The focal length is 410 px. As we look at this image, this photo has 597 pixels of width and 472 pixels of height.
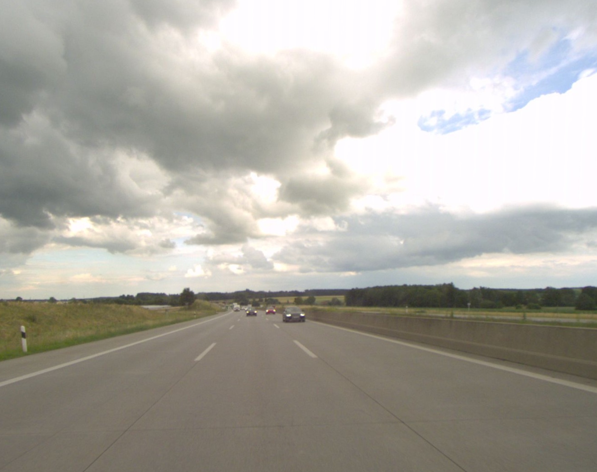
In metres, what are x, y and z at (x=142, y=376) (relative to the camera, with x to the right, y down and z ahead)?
(-3.95, 3.46, 9.62)

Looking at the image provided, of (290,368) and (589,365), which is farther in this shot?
(290,368)

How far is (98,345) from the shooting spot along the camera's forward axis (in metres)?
18.2

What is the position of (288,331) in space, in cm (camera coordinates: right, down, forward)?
(-70, 578, 2464)

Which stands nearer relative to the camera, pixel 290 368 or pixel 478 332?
pixel 290 368

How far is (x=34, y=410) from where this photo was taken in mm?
6316

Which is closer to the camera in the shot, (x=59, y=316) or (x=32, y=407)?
(x=32, y=407)

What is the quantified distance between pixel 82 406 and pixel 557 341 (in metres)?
9.46

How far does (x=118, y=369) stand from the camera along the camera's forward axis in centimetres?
1069

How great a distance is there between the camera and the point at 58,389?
803cm

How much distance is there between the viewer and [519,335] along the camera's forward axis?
1022 cm

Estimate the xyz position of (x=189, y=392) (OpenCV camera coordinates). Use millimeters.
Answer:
(-2171, 3055, 7588)

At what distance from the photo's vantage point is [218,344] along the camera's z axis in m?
17.7

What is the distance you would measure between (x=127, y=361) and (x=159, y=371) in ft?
9.40

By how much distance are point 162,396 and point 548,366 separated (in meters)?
7.96

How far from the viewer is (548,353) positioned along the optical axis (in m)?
9.09

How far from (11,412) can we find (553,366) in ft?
34.2

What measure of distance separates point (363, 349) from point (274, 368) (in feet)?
16.6

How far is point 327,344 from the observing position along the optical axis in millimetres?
16577

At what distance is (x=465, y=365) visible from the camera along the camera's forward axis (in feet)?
34.0

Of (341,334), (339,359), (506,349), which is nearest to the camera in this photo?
(506,349)

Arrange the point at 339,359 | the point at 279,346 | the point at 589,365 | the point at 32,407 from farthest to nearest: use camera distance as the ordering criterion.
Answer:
the point at 279,346
the point at 339,359
the point at 589,365
the point at 32,407

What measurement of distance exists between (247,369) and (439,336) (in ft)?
23.7
